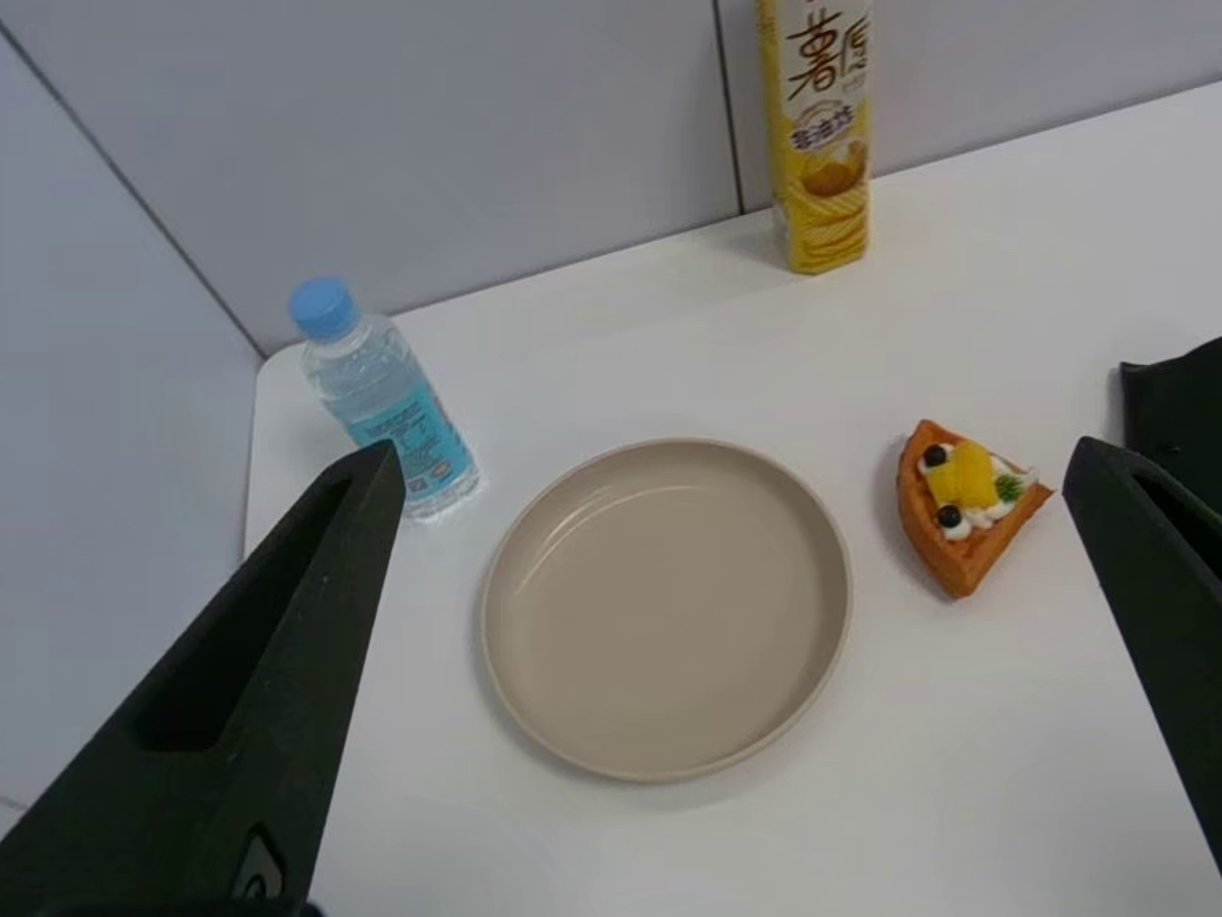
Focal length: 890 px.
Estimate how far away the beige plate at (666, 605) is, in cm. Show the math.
Actual size ≈ 20.8 cm
Opposite edges: (527, 507), (800, 712)
Size in the image = √((800 - 527)² + (712 - 507)²) = 341 px
Depth = focal length × actual size / size in the image = 890 × 20.8 / 341 = 54.3 cm
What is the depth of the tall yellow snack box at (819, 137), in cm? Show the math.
Actual size ≈ 6.5 cm
Opposite edges: (769, 137), (870, 137)
Size in the image = 870 - 769 = 101 px
Depth = focal length × actual size / size in the image = 890 × 6.5 / 101 = 57.3 cm
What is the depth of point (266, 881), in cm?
7.5
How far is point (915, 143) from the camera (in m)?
0.70
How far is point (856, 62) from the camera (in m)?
0.53
